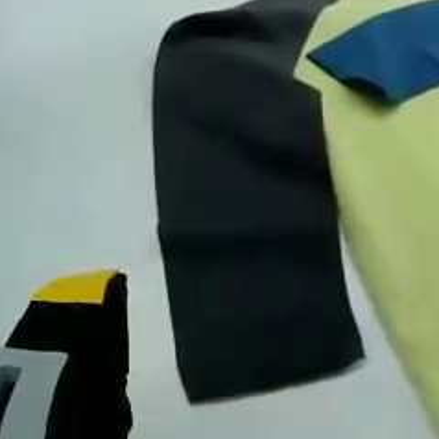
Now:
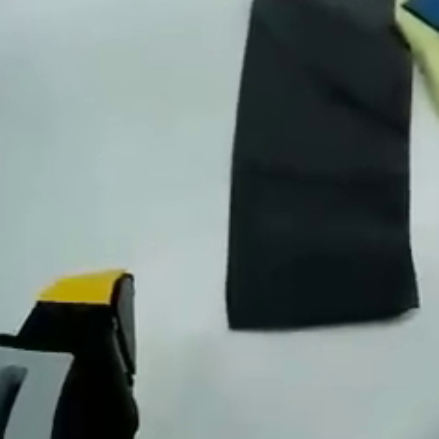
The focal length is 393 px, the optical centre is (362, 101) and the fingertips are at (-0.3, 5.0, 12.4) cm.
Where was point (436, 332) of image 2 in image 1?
[384, 383]
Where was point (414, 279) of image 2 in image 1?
[356, 331]
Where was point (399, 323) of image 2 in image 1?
[348, 374]
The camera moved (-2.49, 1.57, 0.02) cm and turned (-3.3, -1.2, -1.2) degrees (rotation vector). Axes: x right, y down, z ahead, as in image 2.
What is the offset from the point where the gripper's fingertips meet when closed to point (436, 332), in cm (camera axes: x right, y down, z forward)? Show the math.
In image 1: (384, 383)
Lens distortion: too large to triangulate
Depth ≈ 16.2 cm
Right of the camera ≈ 3.6 cm
Down from the camera ≈ 11.1 cm
Offset = (right, down, depth) - fingertips = (3.6, 11.1, 16.2) - (-0.3, 5.0, 12.4) = (3.9, 6.1, 3.8) cm
Between the fingers? no
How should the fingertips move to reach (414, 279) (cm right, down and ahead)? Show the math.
In image 1: (356, 331)
Lens distortion: too large to triangulate
Depth ≈ 17.9 cm
Right of the camera ≈ 2.6 cm
Down from the camera ≈ 8.8 cm
Offset = (right, down, depth) - fingertips = (2.6, 8.8, 17.9) - (-0.3, 5.0, 12.4) = (2.9, 3.8, 5.5) cm
Between the fingers? no
